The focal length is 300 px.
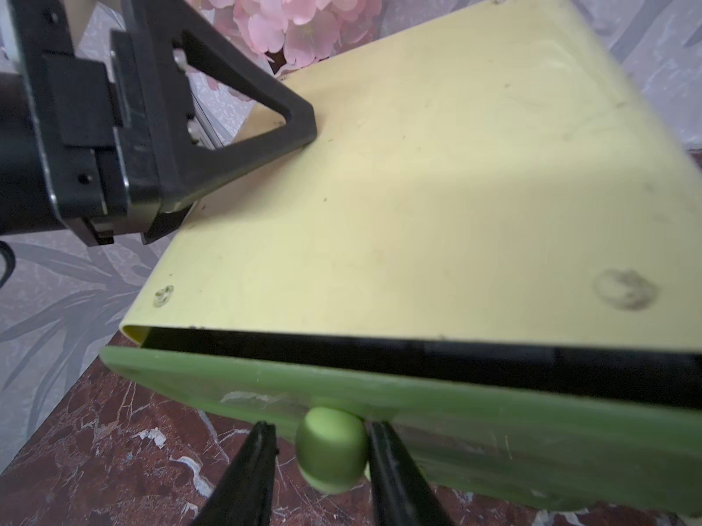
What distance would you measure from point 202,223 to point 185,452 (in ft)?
0.955

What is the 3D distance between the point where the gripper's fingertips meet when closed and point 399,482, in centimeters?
3.2

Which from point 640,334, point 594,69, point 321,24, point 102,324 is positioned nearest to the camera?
point 640,334

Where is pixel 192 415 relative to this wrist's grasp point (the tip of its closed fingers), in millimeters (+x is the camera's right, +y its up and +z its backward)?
(-176, -115, -231)

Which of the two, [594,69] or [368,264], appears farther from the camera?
[594,69]

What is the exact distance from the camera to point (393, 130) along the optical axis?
5.03 inches

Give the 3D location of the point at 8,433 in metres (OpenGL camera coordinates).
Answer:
(-0.525, -0.245, -0.395)

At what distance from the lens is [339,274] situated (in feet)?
0.301

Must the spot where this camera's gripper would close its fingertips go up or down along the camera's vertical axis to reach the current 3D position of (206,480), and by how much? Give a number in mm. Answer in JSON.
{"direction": "down", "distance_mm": 150}

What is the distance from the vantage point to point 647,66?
361mm

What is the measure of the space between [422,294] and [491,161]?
5.2cm

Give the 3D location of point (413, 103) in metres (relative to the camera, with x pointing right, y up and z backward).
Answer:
(0.027, 0.066, -0.135)

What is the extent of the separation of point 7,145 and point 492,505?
312 millimetres

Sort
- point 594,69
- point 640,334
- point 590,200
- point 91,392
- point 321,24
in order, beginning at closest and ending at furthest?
point 640,334
point 590,200
point 594,69
point 321,24
point 91,392

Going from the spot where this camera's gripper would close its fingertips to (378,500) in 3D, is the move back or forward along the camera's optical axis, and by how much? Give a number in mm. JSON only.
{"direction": "back", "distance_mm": 19}

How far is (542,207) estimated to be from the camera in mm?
87

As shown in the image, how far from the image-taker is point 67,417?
0.376 meters

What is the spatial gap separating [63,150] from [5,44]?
0.120 ft

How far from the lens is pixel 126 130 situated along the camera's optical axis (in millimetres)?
79

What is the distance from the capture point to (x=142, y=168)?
81 mm

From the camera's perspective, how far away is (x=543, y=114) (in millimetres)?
107

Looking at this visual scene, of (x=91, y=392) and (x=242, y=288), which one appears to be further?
(x=91, y=392)

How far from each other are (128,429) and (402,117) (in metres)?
0.441

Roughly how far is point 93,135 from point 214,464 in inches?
12.22

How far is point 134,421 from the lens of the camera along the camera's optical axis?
1.123 ft

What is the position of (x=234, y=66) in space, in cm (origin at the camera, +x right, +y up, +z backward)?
(-4.6, 7.2, -11.3)

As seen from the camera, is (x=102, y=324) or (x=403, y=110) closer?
(x=403, y=110)
